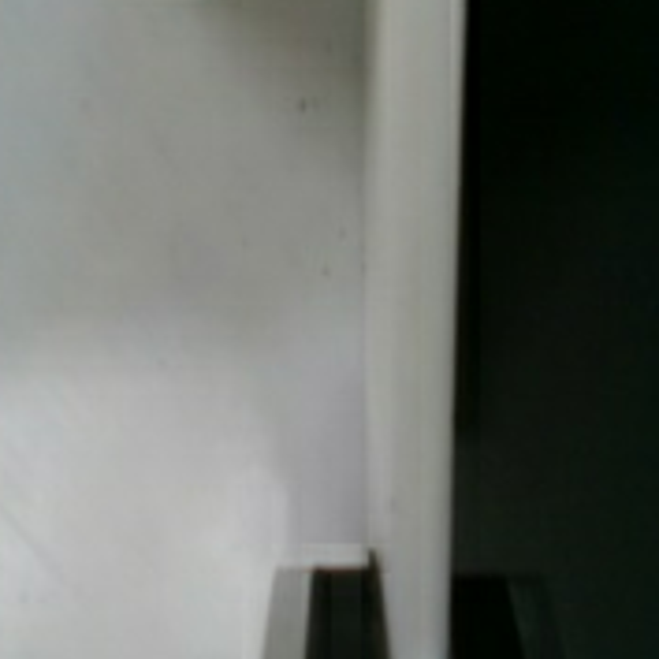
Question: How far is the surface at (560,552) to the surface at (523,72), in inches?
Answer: 2.2 in

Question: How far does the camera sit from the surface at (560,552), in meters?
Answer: 0.118 m

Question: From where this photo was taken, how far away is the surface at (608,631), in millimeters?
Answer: 123 mm

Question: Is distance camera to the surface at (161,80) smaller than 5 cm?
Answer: no

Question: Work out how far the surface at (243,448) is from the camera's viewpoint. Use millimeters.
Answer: 108 mm

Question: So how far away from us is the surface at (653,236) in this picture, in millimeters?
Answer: 106 mm

